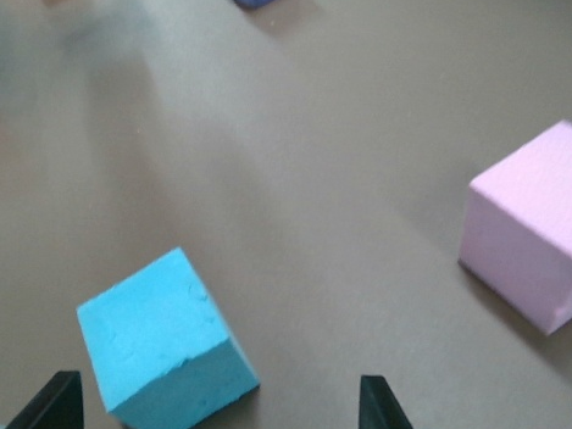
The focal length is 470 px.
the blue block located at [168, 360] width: 62 millimetres
